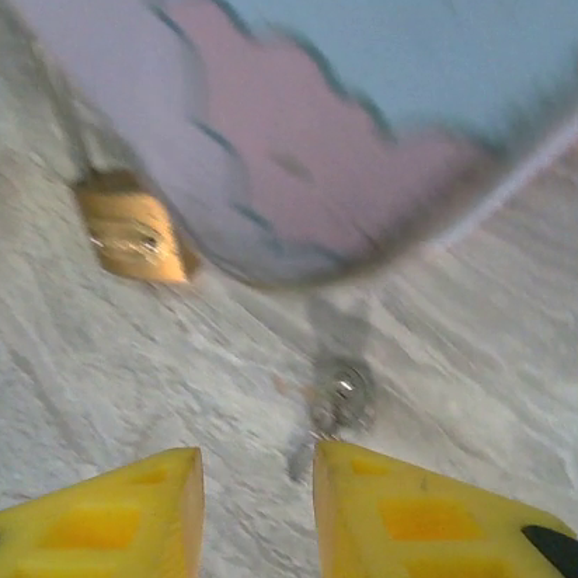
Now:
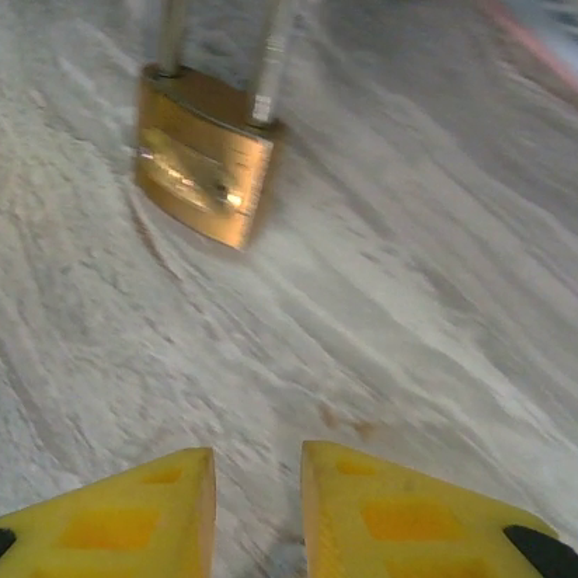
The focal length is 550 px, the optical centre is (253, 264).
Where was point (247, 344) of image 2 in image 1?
[211, 333]
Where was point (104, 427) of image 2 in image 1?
[110, 420]
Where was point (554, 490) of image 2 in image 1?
[462, 421]
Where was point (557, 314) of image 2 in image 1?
[440, 272]
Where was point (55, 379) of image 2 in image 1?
[70, 385]
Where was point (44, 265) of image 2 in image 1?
[53, 292]
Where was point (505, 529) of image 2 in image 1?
on the gripper
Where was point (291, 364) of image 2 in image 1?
[245, 344]
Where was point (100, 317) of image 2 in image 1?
[99, 328]
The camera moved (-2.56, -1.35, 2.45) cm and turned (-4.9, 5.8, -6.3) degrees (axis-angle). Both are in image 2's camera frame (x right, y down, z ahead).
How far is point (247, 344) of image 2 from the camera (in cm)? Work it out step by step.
Same point in image 1: (211, 333)
Lens distortion: small
Corrected for the turn = (211, 333) rotated by (4.9, -5.8, 6.3) degrees = (150, 278)
Parallax in x = 150 - 247 = -97 px
Pixels from centre = 150 - 253 = -103 px
Depth = (focal length * move right - pixels from centre * move ahead) / parallax = (550 * (-2.56) - (-103) * 2.45) / (-97) = (-1408 - (-252.35)) / (-97) = -1155.65 / (-97) = 11.9 cm
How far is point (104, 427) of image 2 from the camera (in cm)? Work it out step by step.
Same point in image 1: (110, 420)
Lens distortion: small
Corrected for the turn = (110, 420) rotated by (4.9, -5.8, 6.3) degrees = (38, 355)
Parallax in y = 355 - 427 = -72 px
Pixels from centre = 355 - 264 = 91 px
Depth = (focal length * move down - pixels from centre * move ahead) / parallax = (550 * (-1.35) - 91 * 2.45) / (-72) = (-742.5 - 222.95) / (-72) = -965.45 / (-72) = 13.4 cm
